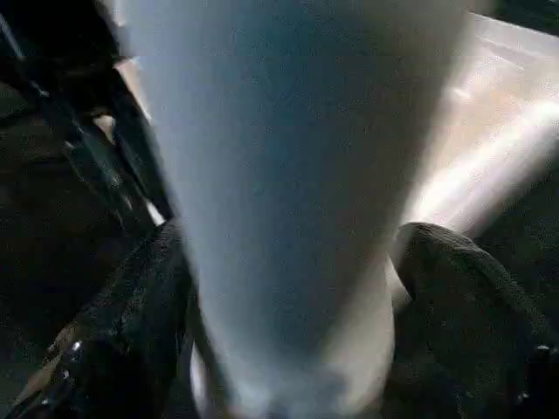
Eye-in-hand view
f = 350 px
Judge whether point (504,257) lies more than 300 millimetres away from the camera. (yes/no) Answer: no
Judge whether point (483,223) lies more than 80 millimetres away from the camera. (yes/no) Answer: yes
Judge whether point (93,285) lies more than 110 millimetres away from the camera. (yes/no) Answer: yes
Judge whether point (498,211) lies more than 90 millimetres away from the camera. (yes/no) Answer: yes
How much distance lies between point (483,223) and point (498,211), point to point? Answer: 1.4 centimetres
